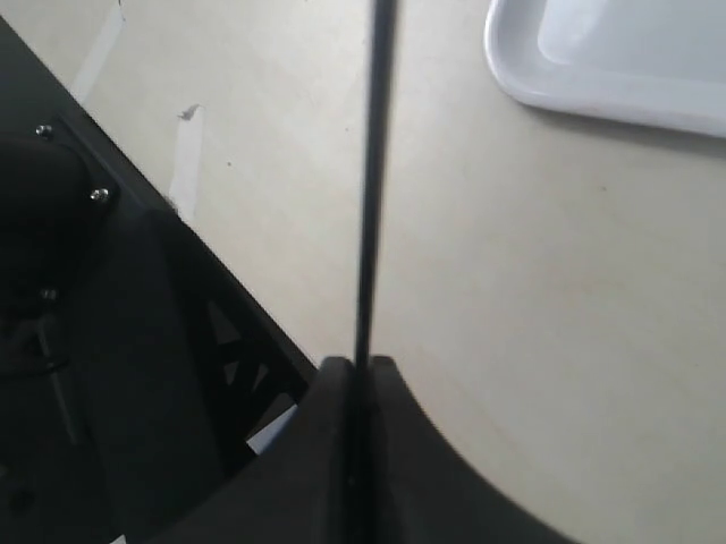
**Question:** What's the distance to pixel (149,88) from the camera position?
[A] 49 cm
[B] 70 cm
[C] 33 cm
[D] 102 cm
**Answer:** [C]

**Question:** What's the distance to pixel (60,132) from the camera position?
[A] 34 cm
[B] 9 cm
[C] 17 cm
**Answer:** [A]

**Question:** What's the distance to pixel (162,436) from the camera position?
[A] 115 cm
[B] 61 cm
[C] 214 cm
[D] 33 cm
**Answer:** [D]

**Question:** What's the distance to pixel (562,430) from the camera position?
[A] 30 cm
[B] 14 cm
[C] 20 cm
[D] 43 cm
**Answer:** [C]

**Question:** What's the distance to pixel (611,307) from the camera position?
[A] 11 cm
[B] 20 cm
[C] 6 cm
**Answer:** [B]

**Question:** What's the distance to pixel (226,503) from the camera position?
[A] 7 cm
[B] 10 cm
[C] 15 cm
**Answer:** [A]

**Question:** Give me the range from the camera to pixel (253,240).
[A] 52 cm
[B] 28 cm
**Answer:** [B]

**Question:** Roughly how far is pixel (226,503) from pixel (60,132) in the actual scene?
[A] 33 cm
[B] 16 cm
**Answer:** [A]

